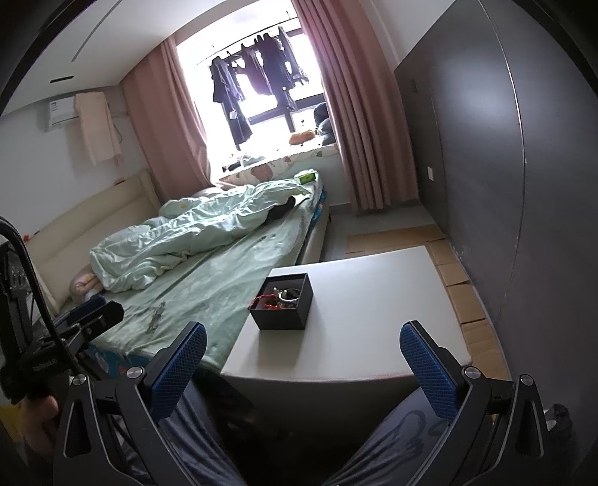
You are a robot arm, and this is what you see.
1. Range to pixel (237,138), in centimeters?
219.0 cm
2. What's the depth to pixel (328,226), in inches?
76.1 in
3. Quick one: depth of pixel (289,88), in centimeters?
193.1 cm
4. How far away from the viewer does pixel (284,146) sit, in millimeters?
2422 mm
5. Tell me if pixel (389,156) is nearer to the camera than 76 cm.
No
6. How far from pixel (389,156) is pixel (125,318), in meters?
1.964 m
